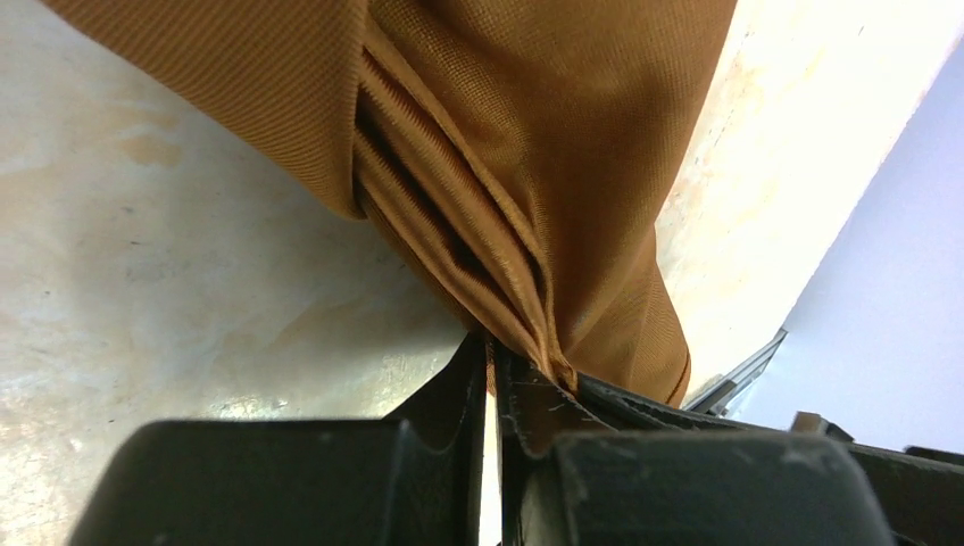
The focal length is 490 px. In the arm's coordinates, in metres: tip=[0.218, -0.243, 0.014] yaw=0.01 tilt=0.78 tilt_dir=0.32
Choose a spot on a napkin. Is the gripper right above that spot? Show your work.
Napkin: at (545, 137)
Going straight down, the gripper lands at: (480, 329)
Error right in the image: about 0.011 m
Error up in the image: about 0.062 m
Image right, in the arm's axes = (cos(yaw), sin(yaw)) = (cos(0.01), sin(0.01)) = (1.000, 0.010)
Image up, in the arm's axes = (-sin(yaw), cos(yaw)) = (-0.010, 1.000)
Move = error right * image right + error up * image up = 0.011 * (1.000, 0.010) + 0.062 * (-0.010, 1.000) = (0.010, 0.062) m
Goal = tip + move = (0.218, -0.243) + (0.010, 0.062) = (0.228, -0.181) m
Distance to move = sqrt(0.010^2 + 0.062^2) = 0.063 m
Lined up (within 0.02 m)? 0.063 >= 0.02, so no
